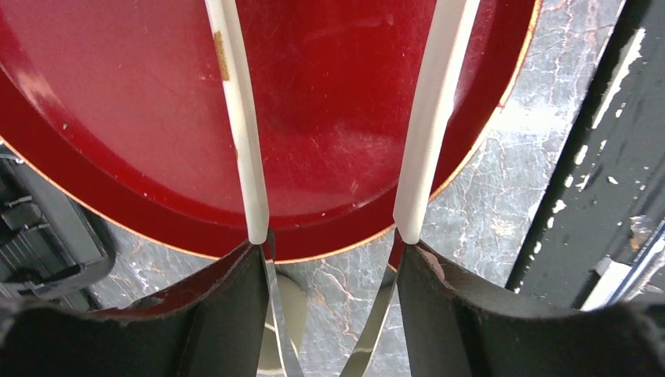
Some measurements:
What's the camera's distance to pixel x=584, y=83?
Depth: 16.2 centimetres.
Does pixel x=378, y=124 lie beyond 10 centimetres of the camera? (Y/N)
Y
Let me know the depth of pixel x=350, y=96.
About 18.0 centimetres from the camera.
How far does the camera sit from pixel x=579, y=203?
It's roughly 19.6 centimetres from the lens.
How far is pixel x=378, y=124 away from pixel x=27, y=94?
Somewhere around 22.1 centimetres.
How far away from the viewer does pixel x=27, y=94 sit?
It's about 21.2 centimetres away.
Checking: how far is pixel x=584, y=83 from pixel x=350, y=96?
They're about 11.4 centimetres apart.
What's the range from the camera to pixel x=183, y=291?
That's 7.9 centimetres.
